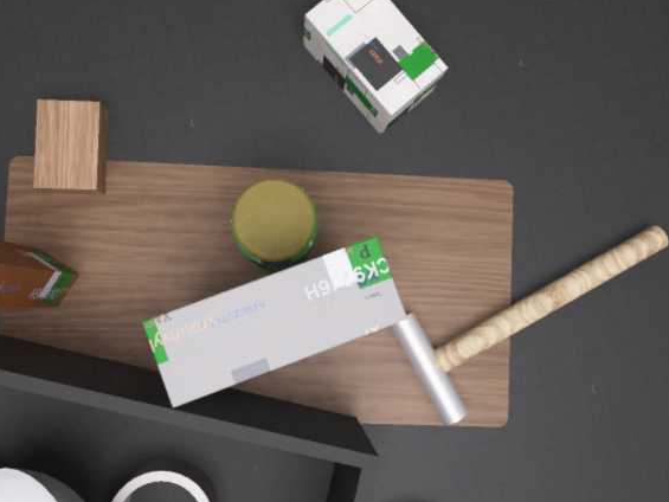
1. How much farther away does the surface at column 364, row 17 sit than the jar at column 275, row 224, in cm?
8.1
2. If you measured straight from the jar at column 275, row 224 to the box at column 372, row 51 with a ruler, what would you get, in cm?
19.4
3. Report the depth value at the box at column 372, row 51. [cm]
61.4
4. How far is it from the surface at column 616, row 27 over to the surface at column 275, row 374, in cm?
49.8
